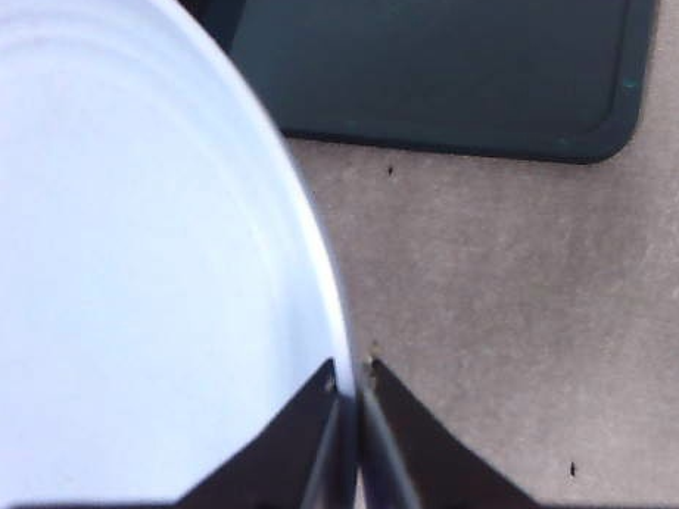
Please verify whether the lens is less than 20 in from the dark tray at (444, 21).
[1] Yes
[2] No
1
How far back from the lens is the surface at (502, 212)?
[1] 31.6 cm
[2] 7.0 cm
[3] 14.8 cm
1
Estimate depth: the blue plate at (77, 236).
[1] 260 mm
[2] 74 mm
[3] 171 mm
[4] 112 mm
3
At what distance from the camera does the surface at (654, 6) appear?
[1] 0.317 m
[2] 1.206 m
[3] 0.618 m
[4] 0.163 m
1
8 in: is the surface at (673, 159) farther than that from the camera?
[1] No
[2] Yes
2
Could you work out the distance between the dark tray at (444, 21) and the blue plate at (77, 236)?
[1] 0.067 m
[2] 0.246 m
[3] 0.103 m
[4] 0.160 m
2
